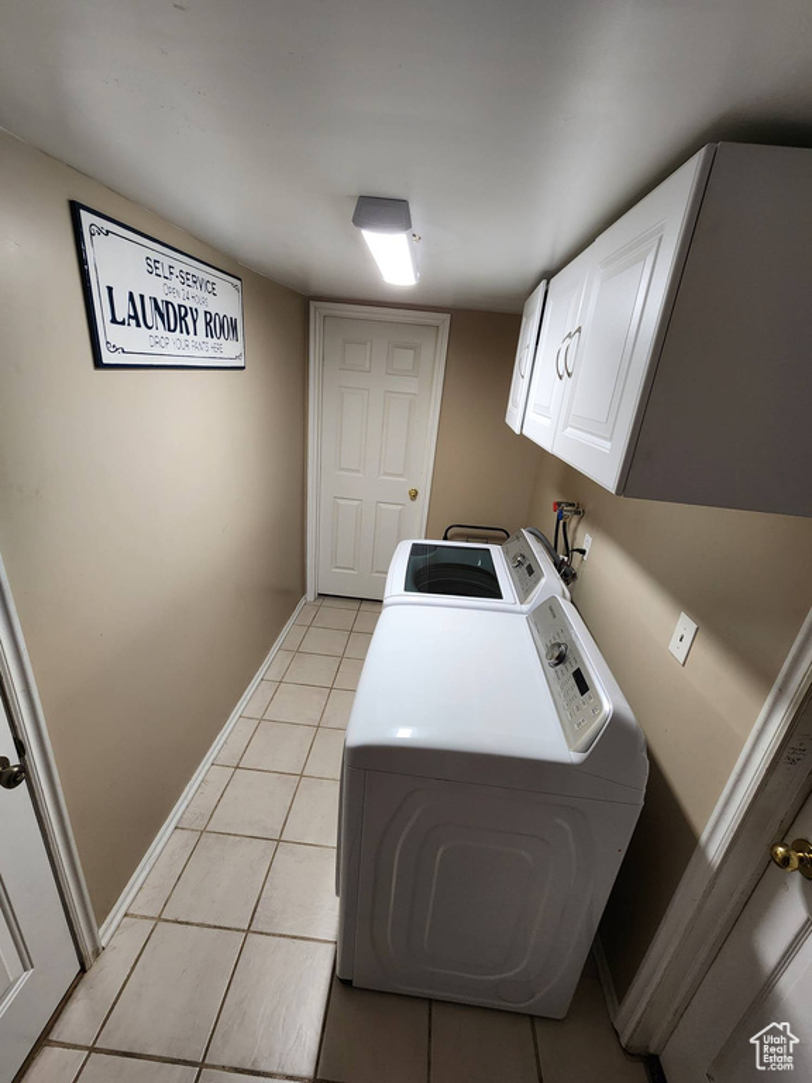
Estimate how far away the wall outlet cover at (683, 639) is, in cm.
115.7
